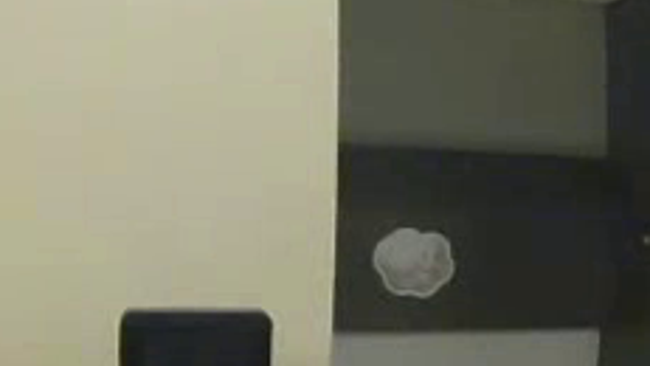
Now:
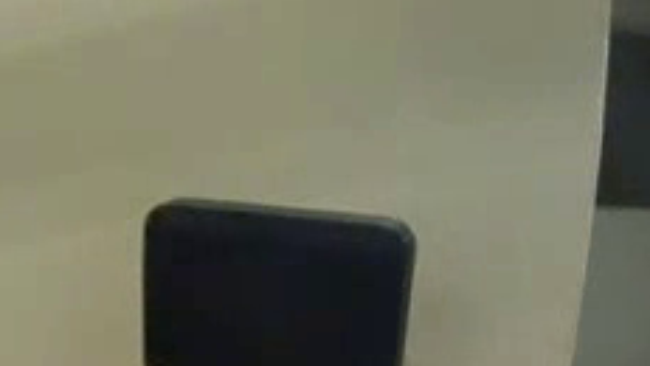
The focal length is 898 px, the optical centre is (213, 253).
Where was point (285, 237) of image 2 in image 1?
[141, 346]
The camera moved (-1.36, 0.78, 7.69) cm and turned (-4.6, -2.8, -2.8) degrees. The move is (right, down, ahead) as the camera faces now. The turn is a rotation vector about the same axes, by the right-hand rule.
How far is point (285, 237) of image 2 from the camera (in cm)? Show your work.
Match in image 1: (141, 346)
Lens distortion: too large to triangulate
Estimated depth ≈ 9.5 cm
